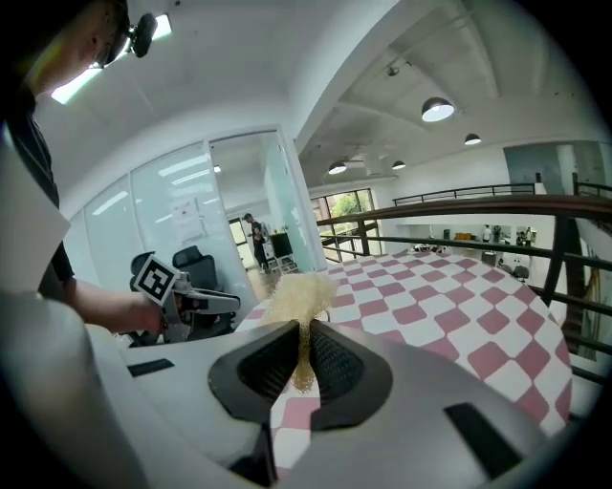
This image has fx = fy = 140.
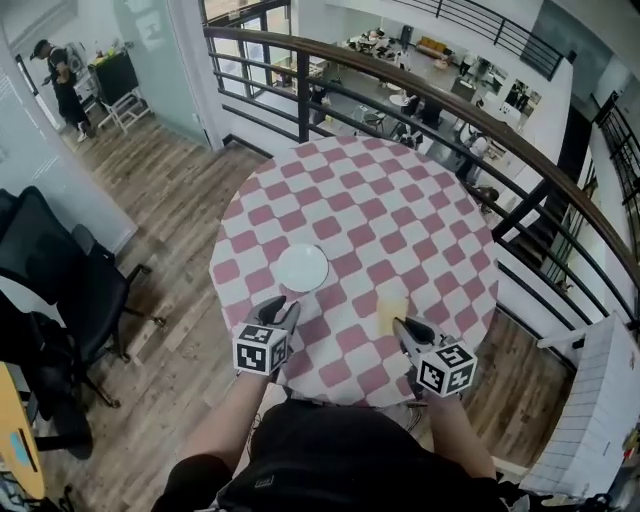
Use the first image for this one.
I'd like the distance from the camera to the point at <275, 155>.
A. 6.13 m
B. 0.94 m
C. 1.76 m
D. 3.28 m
C.
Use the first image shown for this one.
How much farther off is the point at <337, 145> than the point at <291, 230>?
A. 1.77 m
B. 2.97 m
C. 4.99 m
A.
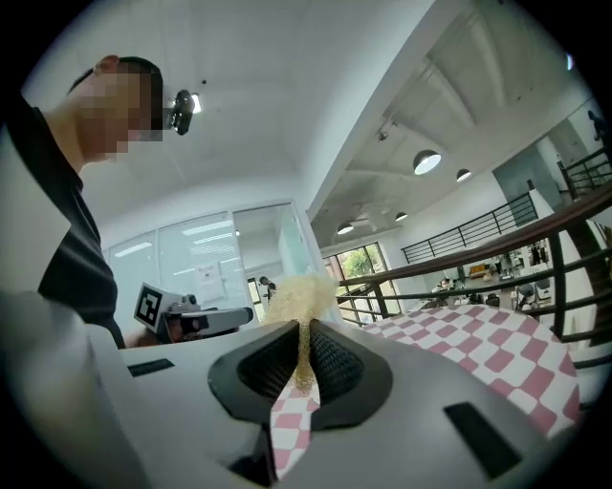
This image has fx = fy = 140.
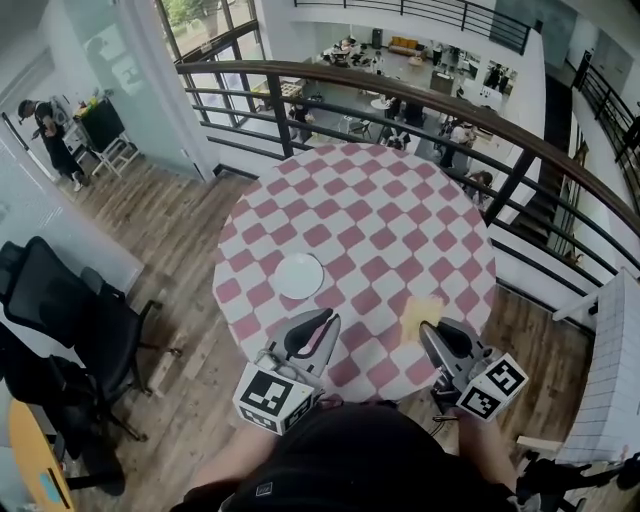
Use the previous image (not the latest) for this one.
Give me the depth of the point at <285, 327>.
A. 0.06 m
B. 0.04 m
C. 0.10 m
C.
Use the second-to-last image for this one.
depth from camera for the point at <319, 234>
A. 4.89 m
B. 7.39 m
A.
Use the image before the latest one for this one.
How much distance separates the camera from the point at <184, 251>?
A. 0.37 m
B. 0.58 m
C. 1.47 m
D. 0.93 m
C.
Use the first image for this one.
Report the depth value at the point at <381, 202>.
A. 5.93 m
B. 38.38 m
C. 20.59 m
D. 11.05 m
A.
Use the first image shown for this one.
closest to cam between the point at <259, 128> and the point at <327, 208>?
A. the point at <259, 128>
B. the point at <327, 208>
A.
